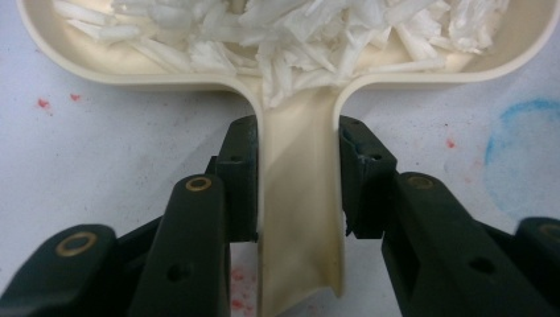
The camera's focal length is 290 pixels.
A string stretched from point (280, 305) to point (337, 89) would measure 7.5 centimeters.
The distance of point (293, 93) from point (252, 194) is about 4.2 centimeters.
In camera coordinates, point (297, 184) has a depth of 9.9 centimeters.
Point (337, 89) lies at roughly 9.8 centimeters from the camera.
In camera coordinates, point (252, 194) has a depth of 7.5 centimeters.
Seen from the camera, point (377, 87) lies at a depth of 10.3 centimeters.
